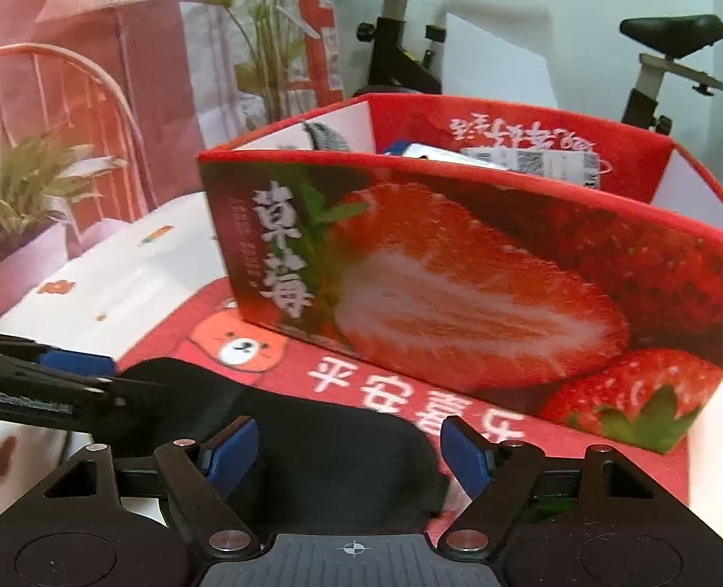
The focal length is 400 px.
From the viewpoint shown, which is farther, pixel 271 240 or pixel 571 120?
pixel 571 120

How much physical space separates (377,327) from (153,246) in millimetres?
327

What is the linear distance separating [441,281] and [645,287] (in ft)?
0.303

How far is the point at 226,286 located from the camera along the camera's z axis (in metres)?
0.336

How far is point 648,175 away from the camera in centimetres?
27.5

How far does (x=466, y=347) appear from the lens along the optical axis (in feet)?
0.648

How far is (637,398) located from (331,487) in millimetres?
154

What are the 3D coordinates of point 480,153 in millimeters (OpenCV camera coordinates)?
(111, -133, 350)

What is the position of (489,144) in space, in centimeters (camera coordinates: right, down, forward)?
(11.8, -13.9, 34.1)

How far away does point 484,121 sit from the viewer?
33.3cm

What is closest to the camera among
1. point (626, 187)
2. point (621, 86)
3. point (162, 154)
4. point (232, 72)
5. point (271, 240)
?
point (271, 240)

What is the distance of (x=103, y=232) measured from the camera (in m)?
0.461

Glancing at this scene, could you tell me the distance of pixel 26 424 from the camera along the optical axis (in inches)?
4.62

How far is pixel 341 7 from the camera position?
0.997 m

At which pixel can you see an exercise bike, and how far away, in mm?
[387,48], 824 mm

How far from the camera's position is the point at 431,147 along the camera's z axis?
0.348m

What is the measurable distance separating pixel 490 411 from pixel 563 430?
0.043 metres

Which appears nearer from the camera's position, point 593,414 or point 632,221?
point 632,221
